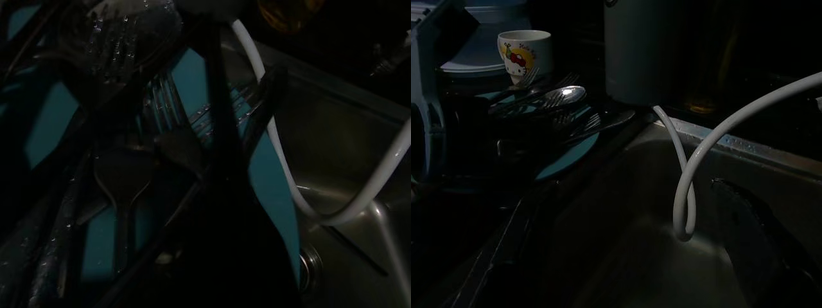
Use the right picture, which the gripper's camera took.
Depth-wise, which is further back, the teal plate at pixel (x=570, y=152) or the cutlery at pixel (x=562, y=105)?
the cutlery
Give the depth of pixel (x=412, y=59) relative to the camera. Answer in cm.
16.1 cm
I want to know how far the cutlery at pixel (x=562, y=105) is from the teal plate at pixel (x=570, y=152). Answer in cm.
9.6 cm
